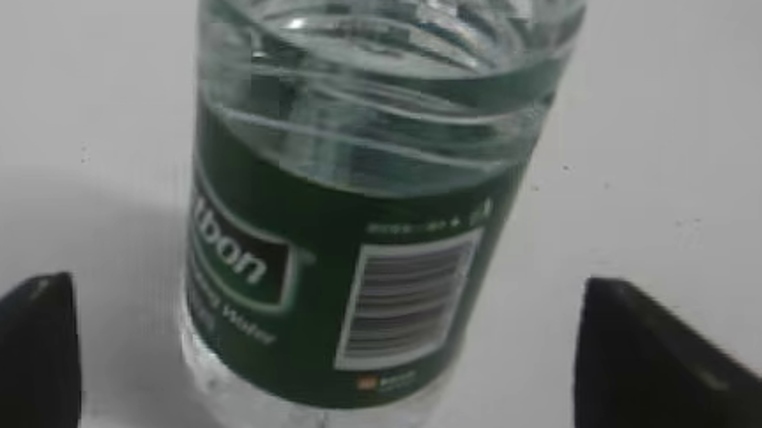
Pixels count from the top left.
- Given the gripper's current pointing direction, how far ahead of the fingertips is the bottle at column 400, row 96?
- 14 mm.
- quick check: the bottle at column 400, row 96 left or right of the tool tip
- Right.
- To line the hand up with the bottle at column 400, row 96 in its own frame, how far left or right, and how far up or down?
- Right: 11 mm, then up: 30 mm.
